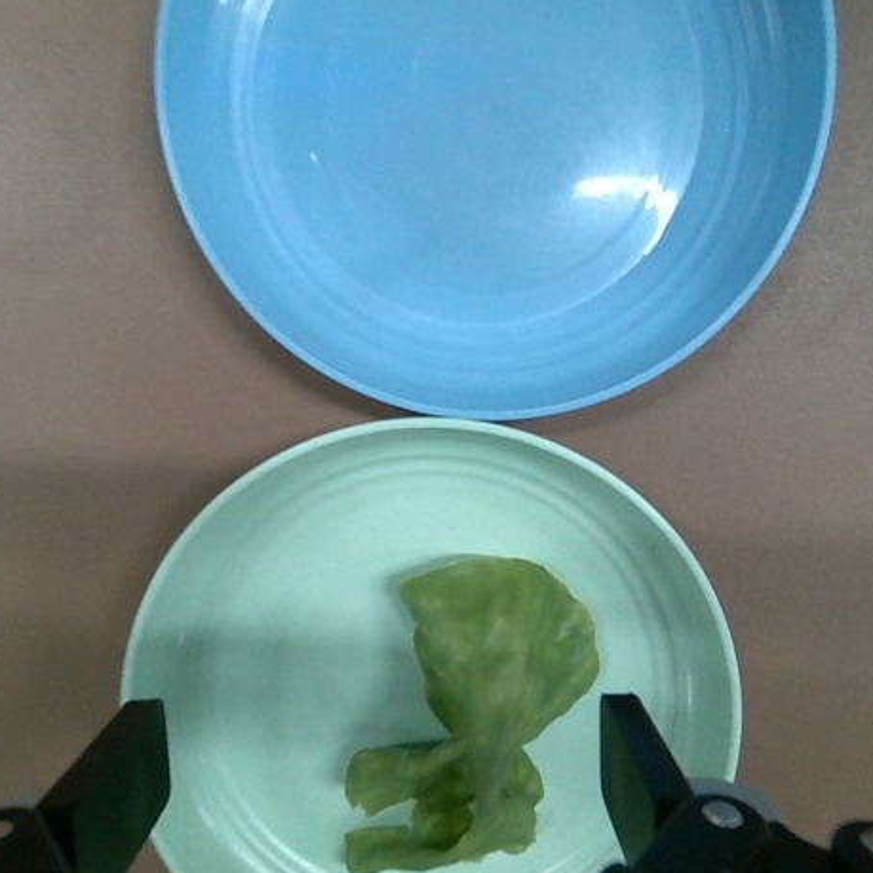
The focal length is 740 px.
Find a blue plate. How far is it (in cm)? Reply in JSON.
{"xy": [491, 196], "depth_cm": 23.6}
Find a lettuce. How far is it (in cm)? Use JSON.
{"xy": [503, 636], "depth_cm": 21.6}
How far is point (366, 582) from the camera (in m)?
0.249
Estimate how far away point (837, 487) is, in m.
0.247
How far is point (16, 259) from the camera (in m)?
0.245
